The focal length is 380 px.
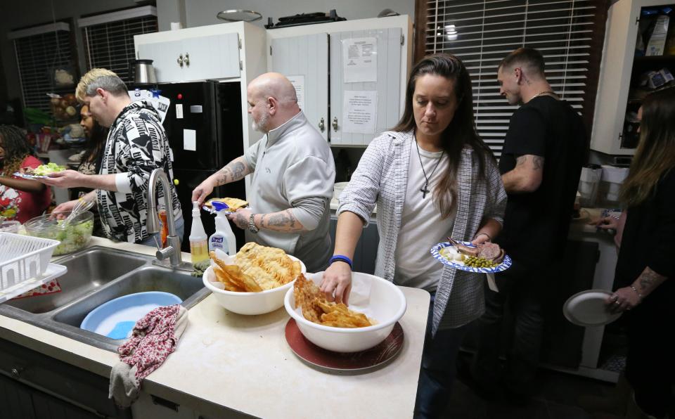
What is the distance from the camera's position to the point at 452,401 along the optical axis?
6.82 feet

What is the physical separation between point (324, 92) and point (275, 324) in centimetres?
207

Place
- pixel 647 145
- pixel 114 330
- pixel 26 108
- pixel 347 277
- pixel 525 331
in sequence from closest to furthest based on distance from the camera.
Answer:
pixel 347 277
pixel 114 330
pixel 647 145
pixel 525 331
pixel 26 108

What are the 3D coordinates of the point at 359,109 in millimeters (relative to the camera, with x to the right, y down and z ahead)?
(158, -716, 2730)

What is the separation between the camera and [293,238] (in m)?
1.60

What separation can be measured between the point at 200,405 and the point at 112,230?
4.56ft

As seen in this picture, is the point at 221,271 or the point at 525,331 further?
the point at 525,331

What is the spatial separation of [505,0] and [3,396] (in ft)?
10.5

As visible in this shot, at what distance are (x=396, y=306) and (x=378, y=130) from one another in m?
1.89

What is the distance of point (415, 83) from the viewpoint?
1.22m

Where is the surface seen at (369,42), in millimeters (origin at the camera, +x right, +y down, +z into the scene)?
(218, -1139, 2604)

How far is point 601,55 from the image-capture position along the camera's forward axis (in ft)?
7.86

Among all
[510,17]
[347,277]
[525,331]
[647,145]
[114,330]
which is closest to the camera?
[347,277]

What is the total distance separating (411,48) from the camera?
264cm

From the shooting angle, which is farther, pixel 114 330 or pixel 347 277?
pixel 114 330

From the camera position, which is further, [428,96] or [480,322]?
[480,322]

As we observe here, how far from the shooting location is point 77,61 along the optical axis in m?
4.14

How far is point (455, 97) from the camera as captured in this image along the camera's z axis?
1199 mm

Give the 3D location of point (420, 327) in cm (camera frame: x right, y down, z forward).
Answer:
(23, 33, 106)

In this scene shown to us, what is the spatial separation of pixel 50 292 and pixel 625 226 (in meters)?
2.27

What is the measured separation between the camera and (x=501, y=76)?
2.06 m

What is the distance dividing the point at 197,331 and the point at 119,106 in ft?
4.64

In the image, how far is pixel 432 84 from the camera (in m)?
1.16
